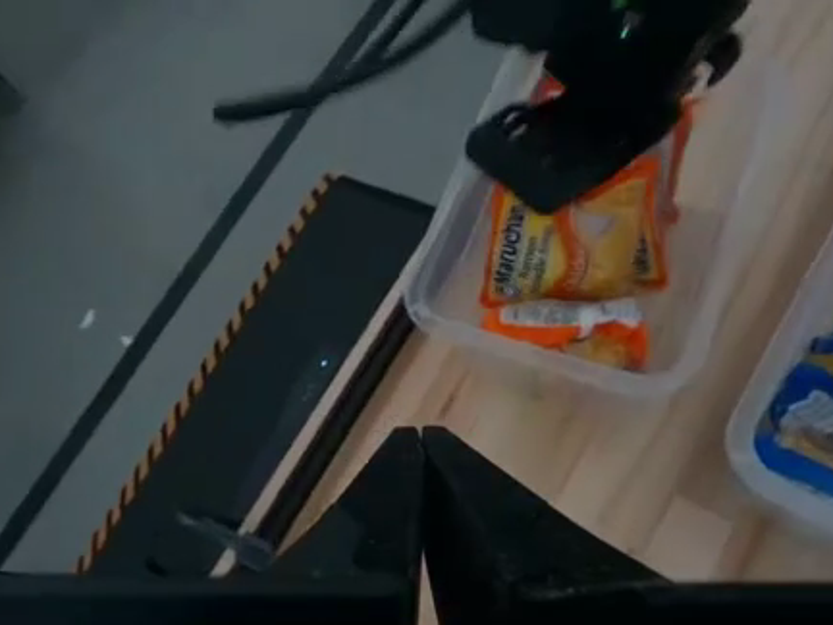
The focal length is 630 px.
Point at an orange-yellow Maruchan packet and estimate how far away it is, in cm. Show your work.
Location: (564, 257)
Opposite edges: (491, 237), (653, 226)
Apparent size = √((653 − 491)² + (237 − 226)²) = 162 px
Actual size ≈ 11.4 cm
Distance = focal length × actual size ÷ apparent size = 630 × 11.4 ÷ 162 = 44.3 cm
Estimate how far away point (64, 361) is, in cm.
179.6
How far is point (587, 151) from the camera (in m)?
0.26
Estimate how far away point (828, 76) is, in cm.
53.8
